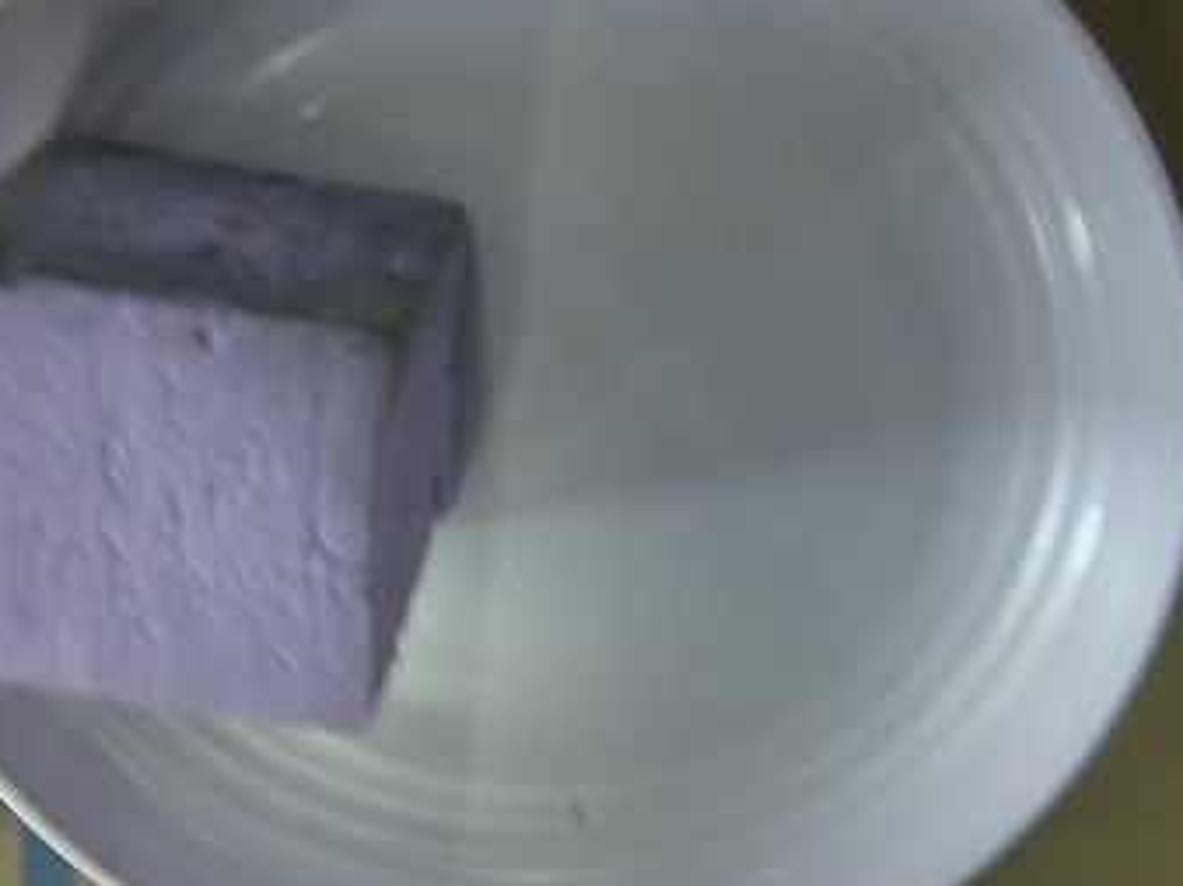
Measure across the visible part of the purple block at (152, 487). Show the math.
Real size ≈ 7.8 cm
Endpoints: (120, 701), (202, 164)
Size in pixels = √((202 − 120)² + (701 − 164)²) = 543 px
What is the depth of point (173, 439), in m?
0.19
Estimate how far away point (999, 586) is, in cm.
25.8
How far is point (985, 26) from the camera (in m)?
0.22
